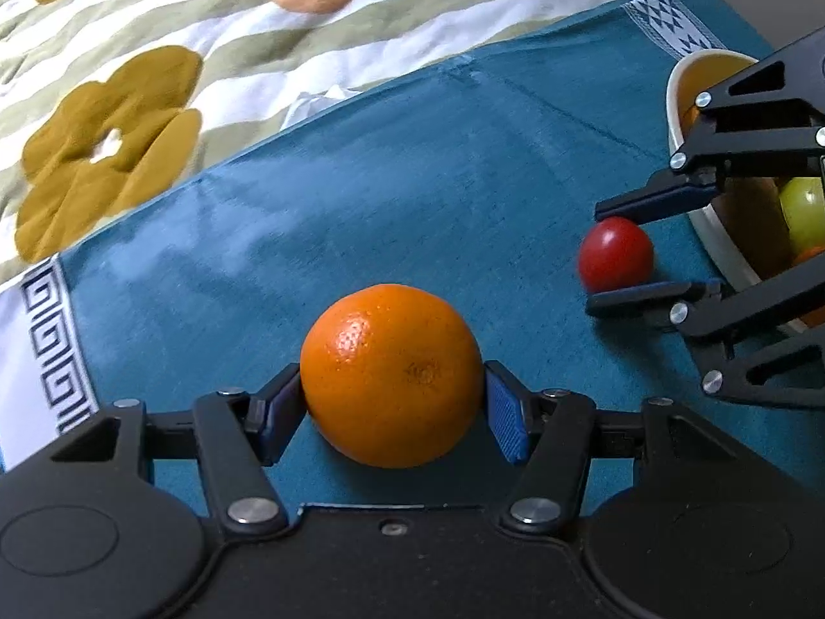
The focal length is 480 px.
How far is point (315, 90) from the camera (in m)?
0.493
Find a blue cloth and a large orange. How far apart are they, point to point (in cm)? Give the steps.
Blue cloth: pixel (458, 179), depth ≈ 21.4 cm
Large orange: pixel (390, 365), depth ≈ 12.4 cm
Gap in the image plane ≈ 7.2 cm
Depth gap = 21.4 - 12.4 = 9.0 cm
Straight-line distance = √(gap in the image plane² + depth gap²) = √(7.2² + 9.0²) = 11.5 cm
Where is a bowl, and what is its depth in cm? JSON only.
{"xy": [707, 67], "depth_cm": 22.5}
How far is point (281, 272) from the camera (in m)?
0.193
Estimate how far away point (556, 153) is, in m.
0.224
